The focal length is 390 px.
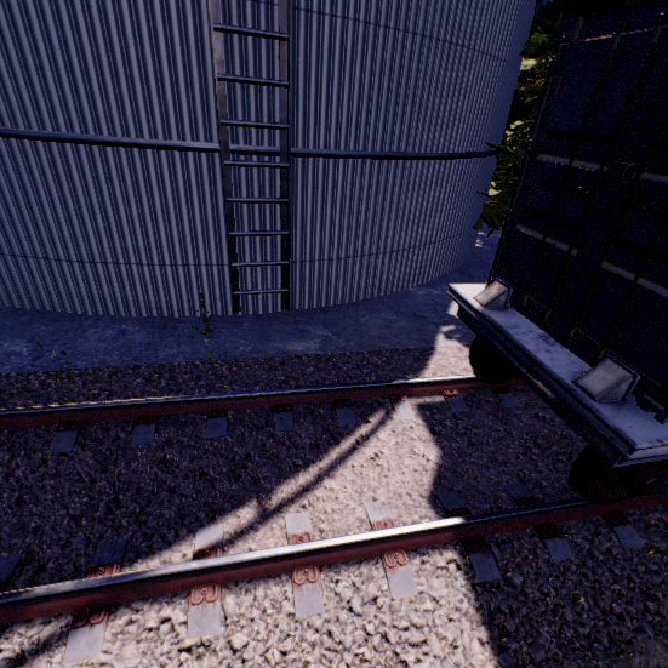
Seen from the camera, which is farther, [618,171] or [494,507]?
[494,507]

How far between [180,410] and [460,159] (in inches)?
295

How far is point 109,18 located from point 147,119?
1091 mm

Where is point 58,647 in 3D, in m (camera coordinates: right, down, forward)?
(-1.88, 2.15, 2.61)

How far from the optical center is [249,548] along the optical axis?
328cm

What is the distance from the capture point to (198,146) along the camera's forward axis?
589cm

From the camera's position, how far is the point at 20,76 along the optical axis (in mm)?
5321

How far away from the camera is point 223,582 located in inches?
118

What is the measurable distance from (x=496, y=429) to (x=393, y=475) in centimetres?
163

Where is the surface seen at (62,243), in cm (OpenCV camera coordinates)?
(-433, -143, 640)

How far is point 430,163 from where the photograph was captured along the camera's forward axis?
7.79 m

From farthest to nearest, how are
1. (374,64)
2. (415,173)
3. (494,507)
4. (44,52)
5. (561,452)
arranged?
(415,173) > (374,64) > (44,52) > (561,452) > (494,507)

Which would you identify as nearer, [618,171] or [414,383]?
[618,171]

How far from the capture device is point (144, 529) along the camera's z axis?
340 centimetres

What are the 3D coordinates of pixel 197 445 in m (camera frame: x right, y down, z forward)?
(-1.51, 1.25, 4.29)

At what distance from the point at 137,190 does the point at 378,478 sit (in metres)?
5.45

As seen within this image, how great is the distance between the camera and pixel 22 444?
4.16m

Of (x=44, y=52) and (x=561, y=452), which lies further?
(x=44, y=52)

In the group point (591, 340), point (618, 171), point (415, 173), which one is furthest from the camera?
point (415, 173)

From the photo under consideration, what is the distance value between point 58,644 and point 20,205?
613cm

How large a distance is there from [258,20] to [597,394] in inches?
239

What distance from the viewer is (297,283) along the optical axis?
746cm

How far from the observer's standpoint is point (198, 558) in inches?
123
